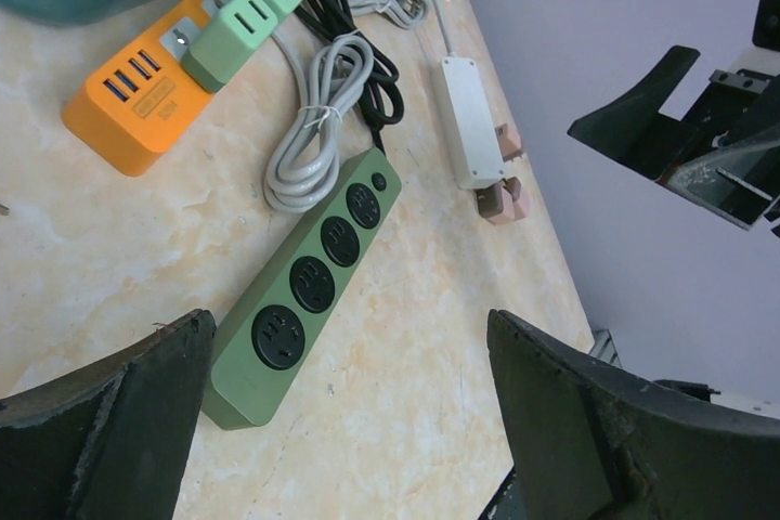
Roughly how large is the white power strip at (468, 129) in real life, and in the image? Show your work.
Real span: about 16.6 cm
Opposite edges: (450, 55), (483, 188)
Apparent span = sqrt((483 - 450)^2 + (188 - 55)^2) = 137 px
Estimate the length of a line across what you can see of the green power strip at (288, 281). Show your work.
Real span: about 4.9 cm
Opposite edges: (264, 268), (332, 307)
Apparent span = sqrt((332 - 264)^2 + (307 - 268)^2) = 78 px
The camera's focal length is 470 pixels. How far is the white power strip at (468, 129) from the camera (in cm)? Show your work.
Depth = focal length * real span / apparent span = 470 * 16.6 / 137 = 56.9 cm
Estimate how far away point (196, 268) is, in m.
0.271
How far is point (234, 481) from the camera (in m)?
0.251
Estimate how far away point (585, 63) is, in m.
0.760
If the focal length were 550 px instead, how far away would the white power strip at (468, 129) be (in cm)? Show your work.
Depth = focal length * real span / apparent span = 550 * 16.6 / 137 = 66.6 cm
